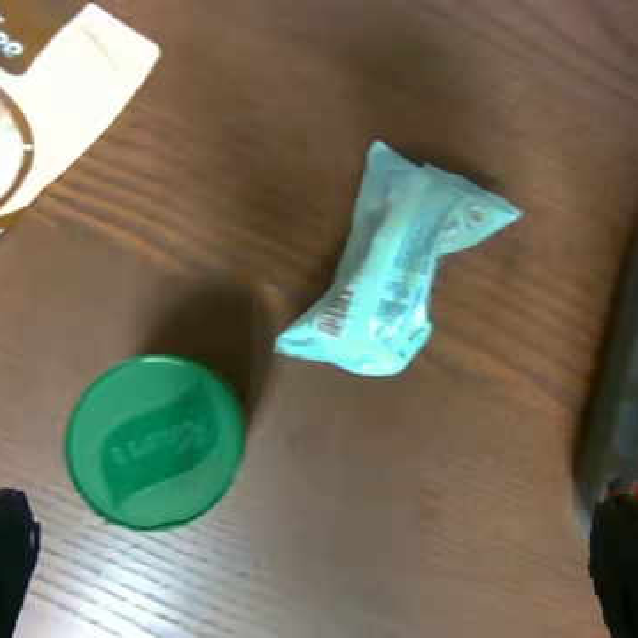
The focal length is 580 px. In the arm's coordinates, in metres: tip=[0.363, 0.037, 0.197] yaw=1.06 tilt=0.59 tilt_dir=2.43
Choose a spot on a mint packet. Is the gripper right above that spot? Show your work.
Mint packet: at (426, 213)
Going straight down, the gripper lands at: (256, 431)
Gap right in the picture ≈ 0.075 m
Gap up in the picture ≈ 0.104 m
Picture right, in the arm's axes = (cos(yaw), sin(yaw)) = (cos(1.06), sin(1.06)) = (0.489, 0.872)
Picture up, in the arm's axes = (-sin(yaw), cos(yaw)) = (-0.872, 0.489)
Move = gap right × picture right + gap up × picture up = 0.075 × (0.489, 0.872) + 0.104 × (-0.872, 0.489) = (-0.054, 0.116) m
Goal = tip + move = (0.363, 0.037) + (-0.054, 0.116) = (0.309, 0.153) m
Distance to move = √((-0.054)² + 0.116²) = 0.128 m
Lined up (within 0.02 m)? 0.128 ≥ 0.02, so no
